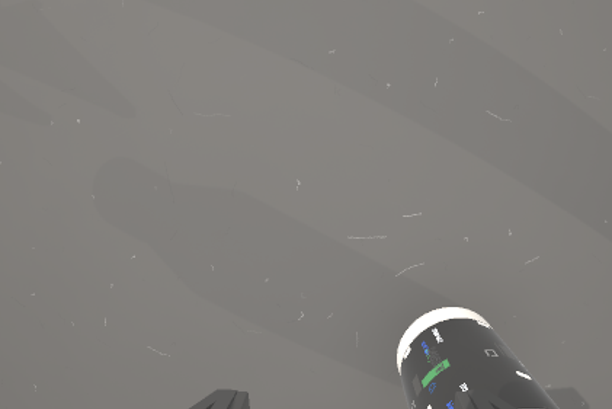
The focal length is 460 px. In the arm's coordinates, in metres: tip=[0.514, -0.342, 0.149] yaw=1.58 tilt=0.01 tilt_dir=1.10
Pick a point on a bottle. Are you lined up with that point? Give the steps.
Bottle: pixel (464, 363)
Where the gripper would land: (346, 256)
Error right in the image ~ 0.041 m
Error up in the image ~ -0.026 m
Image right, in the arm's axes = (cos(yaw), sin(yaw)) = (cos(1.58), sin(1.58)) = (-0.009, 1.000)
Image up, in the arm's axes = (-sin(yaw), cos(yaw)) = (-1.000, -0.009)
Move = error right * image right + error up * image up = 0.041 * (-0.009, 1.000) + (-0.026) * (-1.000, -0.009) = (0.026, 0.041) m
Target = tip + move = (0.514, -0.342) + (0.026, 0.041) = (0.540, -0.301) m
Distance to move = sqrt(0.026**2 + 0.041**2) = 0.049 m
Lined up (within 0.02 m)? 0.049 >= 0.02, so no
